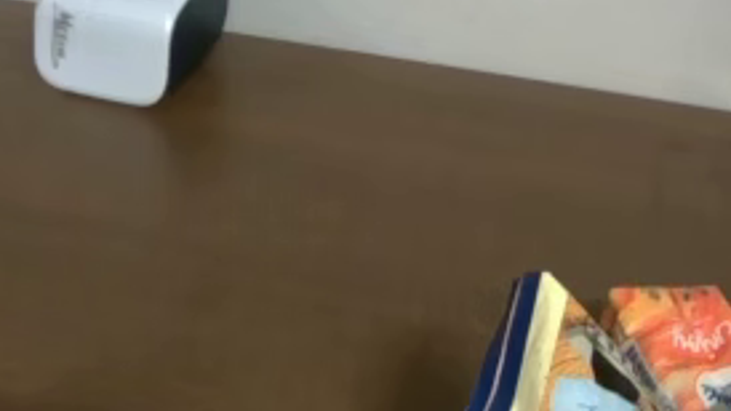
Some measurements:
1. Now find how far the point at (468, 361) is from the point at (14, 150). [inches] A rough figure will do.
11 in.
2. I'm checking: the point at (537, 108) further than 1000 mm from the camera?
No.
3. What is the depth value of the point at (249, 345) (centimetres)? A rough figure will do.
36 cm.
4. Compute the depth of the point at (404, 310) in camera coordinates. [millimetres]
391 mm.
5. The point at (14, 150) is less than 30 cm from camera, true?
No.
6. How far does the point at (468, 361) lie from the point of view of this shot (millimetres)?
365 mm.
